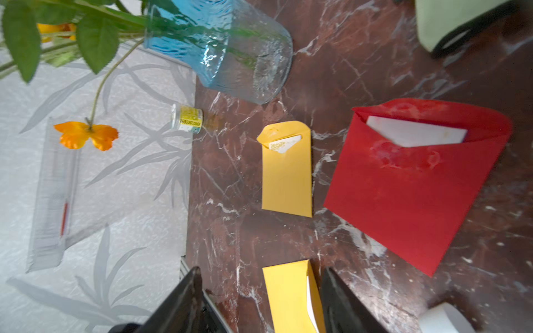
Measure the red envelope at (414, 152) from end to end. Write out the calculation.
Physical size ≈ 12.3 cm
Edge pixels: (368, 235), (443, 101)
Size in the image = √((443 - 368)² + (235 - 101)²) = 154 px
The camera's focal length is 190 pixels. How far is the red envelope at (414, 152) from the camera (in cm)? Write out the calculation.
Depth = focal length · physical size / size in the image = 190 · 12.3 / 154 = 15.2 cm
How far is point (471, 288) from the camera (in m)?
0.135
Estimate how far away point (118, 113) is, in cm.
64.4
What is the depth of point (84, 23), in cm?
18.5
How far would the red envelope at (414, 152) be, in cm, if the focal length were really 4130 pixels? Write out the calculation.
Depth = focal length · physical size / size in the image = 4130 · 12.3 / 154 = 329.9 cm
